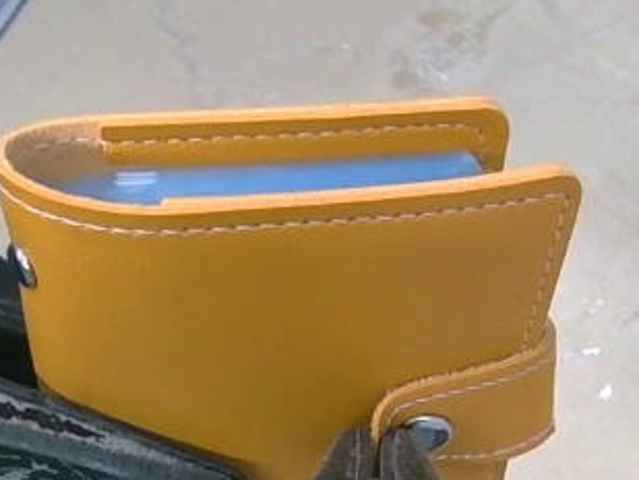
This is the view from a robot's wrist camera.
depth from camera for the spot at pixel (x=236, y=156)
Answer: 13.0 cm.
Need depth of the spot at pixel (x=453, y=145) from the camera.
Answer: 13.4 cm.
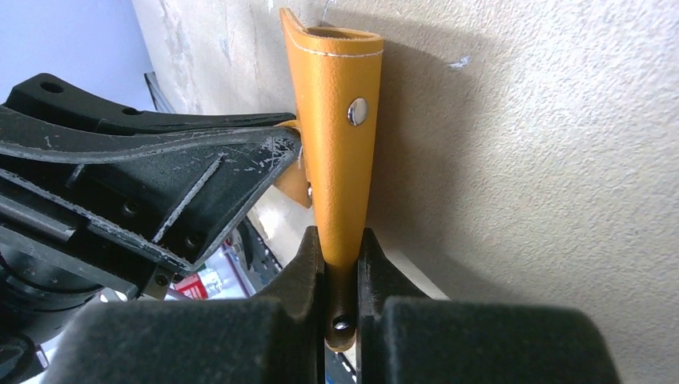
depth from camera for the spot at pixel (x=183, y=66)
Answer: 34.4 cm.
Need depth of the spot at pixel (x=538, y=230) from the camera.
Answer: 8.9 cm.
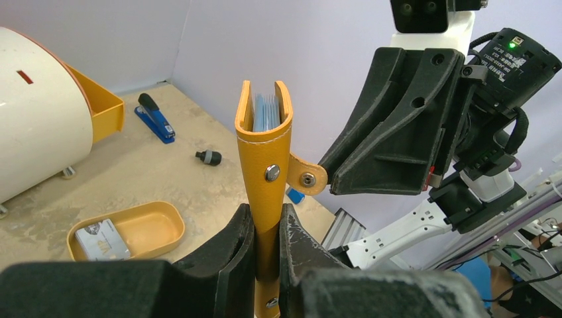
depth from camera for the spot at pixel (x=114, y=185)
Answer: 61.3 cm.
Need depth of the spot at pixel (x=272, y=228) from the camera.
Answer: 11.3 cm.
